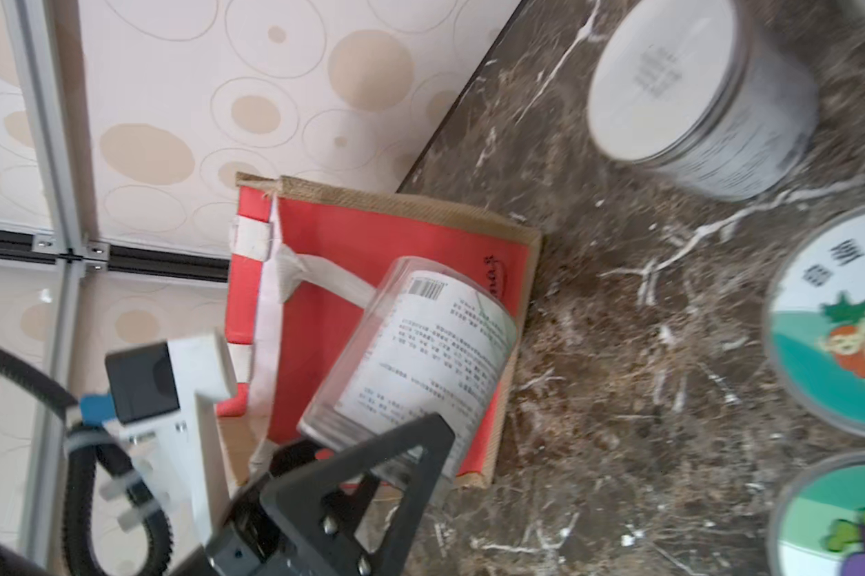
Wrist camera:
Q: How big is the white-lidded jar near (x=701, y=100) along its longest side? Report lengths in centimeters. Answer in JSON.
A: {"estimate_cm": 12.5}
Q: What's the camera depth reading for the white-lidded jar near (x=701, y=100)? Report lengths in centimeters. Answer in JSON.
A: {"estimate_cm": 21.8}
